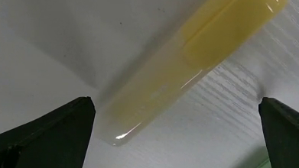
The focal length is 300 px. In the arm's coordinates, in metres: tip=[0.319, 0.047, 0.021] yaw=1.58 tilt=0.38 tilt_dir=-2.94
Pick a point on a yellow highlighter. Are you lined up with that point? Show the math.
Yellow highlighter: pixel (194, 51)
Where the gripper would land: (176, 103)
Error right in the image: about 0.009 m
Error up in the image: about 0.034 m
Image right, in the arm's axes = (cos(yaw), sin(yaw)) = (cos(1.58), sin(1.58)) = (-0.009, 1.000)
Image up, in the arm's axes = (-sin(yaw), cos(yaw)) = (-1.000, -0.009)
Move = error right * image right + error up * image up = 0.009 * (-0.009, 1.000) + 0.034 * (-1.000, -0.009) = (-0.034, 0.009) m
Goal = tip + move = (0.319, 0.047) + (-0.034, 0.009) = (0.285, 0.056) m
Distance to move = sqrt((-0.034)^2 + 0.009^2) = 0.035 m
Lined up (within 0.02 m)? 0.035 >= 0.02, so no
